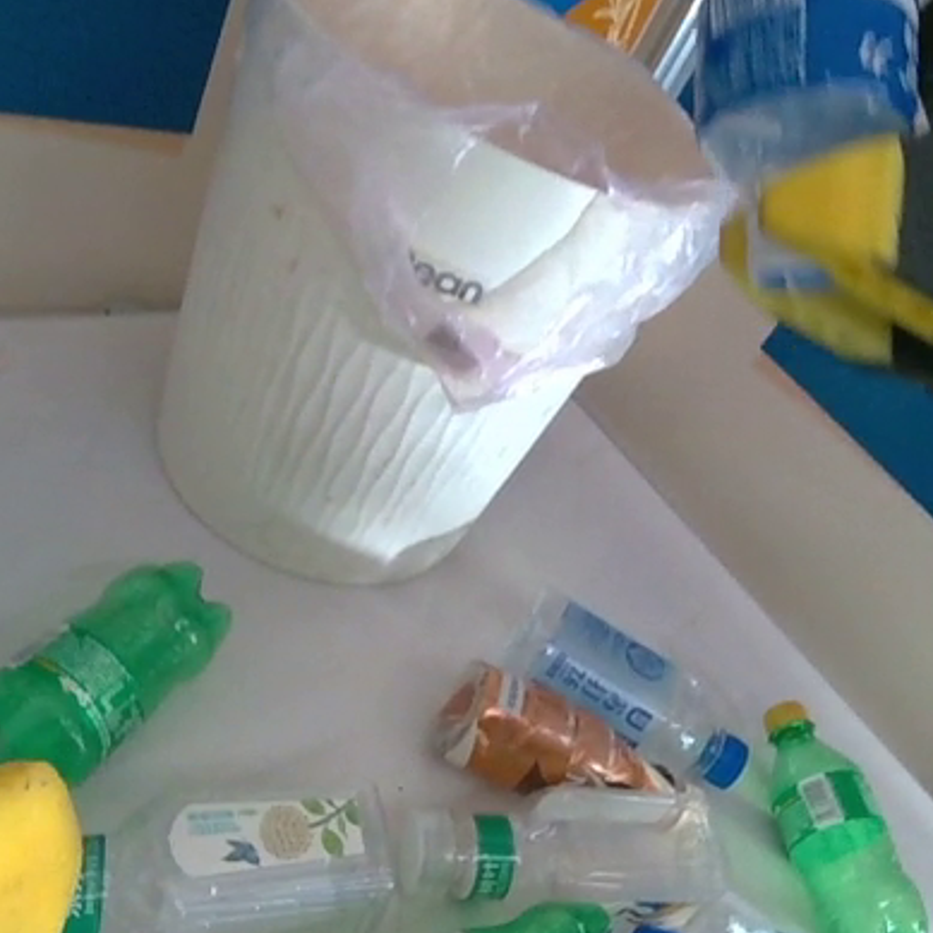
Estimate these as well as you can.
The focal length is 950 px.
Pushing the green bottle at (61, 706) leftward: does that bring it nearer the image centre?
=> no
After mirroring the image horizontally, which of the two has the smaller x coordinate, the brown wrapper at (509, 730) or the green bottle at (61, 706)?
=> the brown wrapper
